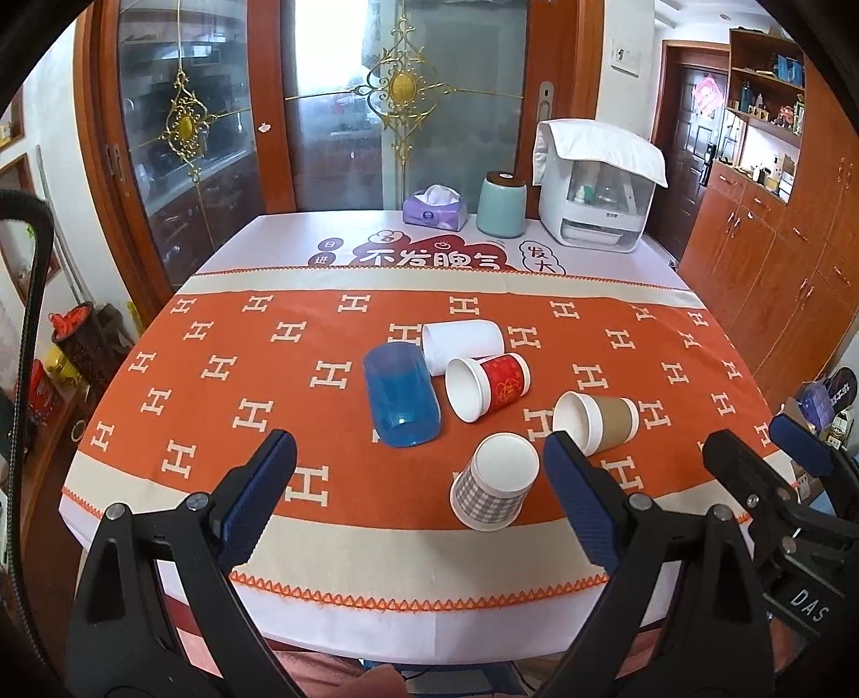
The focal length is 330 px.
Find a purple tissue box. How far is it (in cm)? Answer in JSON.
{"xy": [435, 210], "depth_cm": 72.3}
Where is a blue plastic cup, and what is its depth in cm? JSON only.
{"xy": [400, 395], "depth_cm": 33.3}
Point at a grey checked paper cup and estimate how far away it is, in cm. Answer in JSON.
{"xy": [493, 482], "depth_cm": 23.5}
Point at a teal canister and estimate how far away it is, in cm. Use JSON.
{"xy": [502, 204], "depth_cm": 67.4}
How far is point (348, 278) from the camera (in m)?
0.582
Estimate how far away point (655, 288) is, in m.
0.605
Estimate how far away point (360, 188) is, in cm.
83.5
